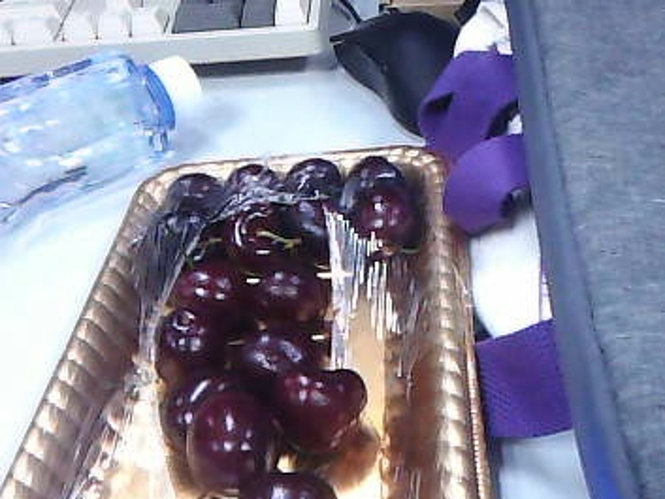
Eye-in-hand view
Prompt: How far does the camera sit from the purple strap near [515, 381] in m?
Response: 0.261 m.

Prompt: Quick check: how far is the purple strap near [515, 381] from the spot at [404, 51] in m?
Response: 0.226 m.

Prompt: which of the spot at [424, 311] and the spot at [658, 403] does the camera see from farther away
Response: The spot at [424, 311].

Prompt: Looking at this photo, what's the depth of the spot at [341, 240] in m?
Response: 0.335 m.

Prompt: Find the distance between the spot at [562, 422] and the camera. [m]
Response: 0.251 m.

Prompt: Tell me the distance from the camera to the spot at [404, 51]. [m]
Response: 0.436 m.

